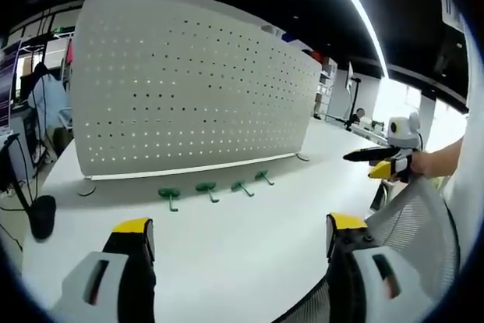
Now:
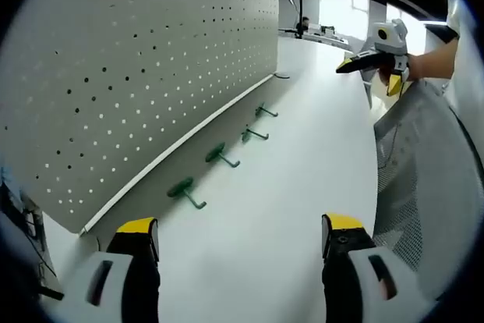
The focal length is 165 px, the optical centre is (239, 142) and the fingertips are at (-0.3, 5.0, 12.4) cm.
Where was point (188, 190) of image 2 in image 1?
[172, 198]
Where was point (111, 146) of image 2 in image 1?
[142, 143]
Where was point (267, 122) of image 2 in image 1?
[260, 186]
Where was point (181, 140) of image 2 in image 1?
[189, 169]
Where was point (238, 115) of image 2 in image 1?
[242, 172]
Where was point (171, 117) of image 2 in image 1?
[190, 149]
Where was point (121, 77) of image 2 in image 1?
[169, 106]
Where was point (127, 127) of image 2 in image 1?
[157, 138]
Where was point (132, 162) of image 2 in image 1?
[150, 162]
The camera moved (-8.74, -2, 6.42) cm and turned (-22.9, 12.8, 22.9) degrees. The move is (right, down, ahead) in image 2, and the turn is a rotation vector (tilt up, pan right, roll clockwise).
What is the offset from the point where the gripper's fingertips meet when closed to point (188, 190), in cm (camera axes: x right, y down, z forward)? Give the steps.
In image 1: (172, 198)
Lens distortion: small
With the camera's turn undone = (172, 198) rotated by (22.9, -12.8, -22.9) degrees = (149, 163)
Parallax in x = 149 - 188 = -39 px
Pixels from centre = 149 - 239 = -90 px
Depth = (focal length × move right - pixels from centre × move ahead) / parallax = (165 × (-8.74) - (-90) × 6.42) / (-39) = (-1442.1 - (-577.8)) / (-39) = -864.3 / (-39) = 22.2 cm
Right of the camera ≈ -7.3 cm
Down from the camera ≈ 6.9 cm
From the fingertips = (right, down, depth) - fingertips = (-7.3, 6.9, 22.2) - (-0.3, 5.0, 12.4) = (-7.0, 1.9, 9.8) cm
Between the fingers? no
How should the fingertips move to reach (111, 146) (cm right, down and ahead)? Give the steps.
In image 1: (142, 143)
Lens distortion: too large to triangulate
Estimated depth ≈ 17.6 cm
Right of the camera ≈ -17.5 cm
Down from the camera ≈ 0.5 cm
From the fingertips = (right, down, depth) - fingertips = (-17.5, 0.5, 17.6) - (-0.3, 5.0, 12.4) = (-17.2, -4.5, 5.2) cm
Between the fingers? no
